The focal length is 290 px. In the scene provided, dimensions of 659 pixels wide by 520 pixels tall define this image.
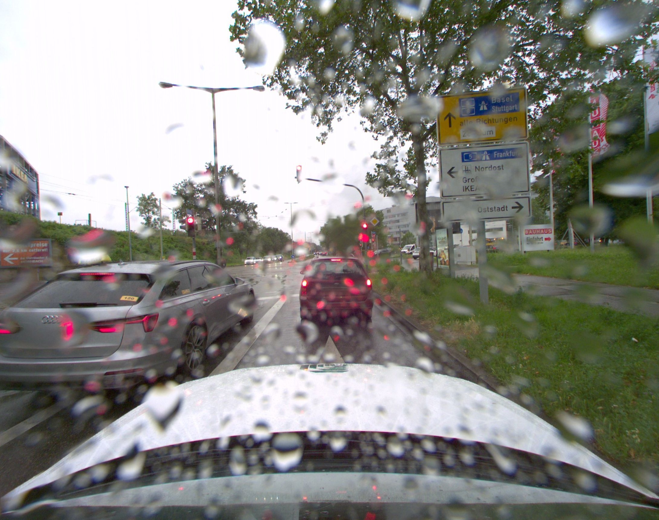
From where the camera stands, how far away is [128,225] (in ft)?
112

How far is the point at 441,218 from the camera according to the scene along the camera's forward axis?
22.7ft

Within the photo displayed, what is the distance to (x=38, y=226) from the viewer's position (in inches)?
1187

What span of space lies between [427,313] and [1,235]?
40.1 metres

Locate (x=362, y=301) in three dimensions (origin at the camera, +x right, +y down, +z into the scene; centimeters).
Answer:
(68, 86, 619)

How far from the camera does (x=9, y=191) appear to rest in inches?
2484

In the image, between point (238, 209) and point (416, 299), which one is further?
point (238, 209)

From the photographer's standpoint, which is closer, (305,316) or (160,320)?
(160,320)

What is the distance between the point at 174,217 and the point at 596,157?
6496cm

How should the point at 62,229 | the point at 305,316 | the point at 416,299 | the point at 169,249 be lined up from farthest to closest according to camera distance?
the point at 169,249
the point at 62,229
the point at 416,299
the point at 305,316

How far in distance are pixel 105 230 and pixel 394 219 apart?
48946 mm

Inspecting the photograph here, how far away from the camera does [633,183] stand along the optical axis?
35278 mm

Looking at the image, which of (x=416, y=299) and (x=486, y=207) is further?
(x=416, y=299)

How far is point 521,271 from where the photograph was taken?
1464 centimetres

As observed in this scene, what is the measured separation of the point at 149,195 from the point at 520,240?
4916 centimetres

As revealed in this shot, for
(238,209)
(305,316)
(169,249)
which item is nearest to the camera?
(305,316)

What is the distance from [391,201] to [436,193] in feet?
3.45

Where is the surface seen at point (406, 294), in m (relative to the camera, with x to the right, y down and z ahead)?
(2.17, 0.97, 8.45)

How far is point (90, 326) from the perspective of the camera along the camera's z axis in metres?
2.82

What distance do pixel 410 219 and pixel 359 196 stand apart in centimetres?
986

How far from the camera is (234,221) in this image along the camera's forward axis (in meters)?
62.8

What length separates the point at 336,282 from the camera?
20.5 ft

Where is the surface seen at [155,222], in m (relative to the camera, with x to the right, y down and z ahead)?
(-27.74, -5.90, 45.68)
